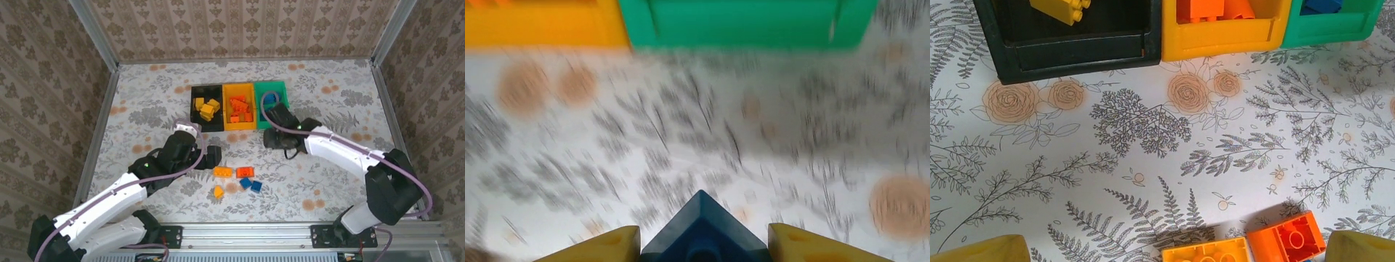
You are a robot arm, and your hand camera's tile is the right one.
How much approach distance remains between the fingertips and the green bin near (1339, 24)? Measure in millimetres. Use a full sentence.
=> Measured along the approach axis, the fingertips are short of the green bin near (1339, 24) by 250 millimetres.
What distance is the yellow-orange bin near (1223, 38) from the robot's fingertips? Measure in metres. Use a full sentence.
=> Measured from the fingertips, the yellow-orange bin near (1223, 38) is 0.205 metres away.
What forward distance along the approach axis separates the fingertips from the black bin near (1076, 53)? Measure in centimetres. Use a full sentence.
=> To be level with the black bin near (1076, 53), the gripper must still advance 15.3 centimetres.
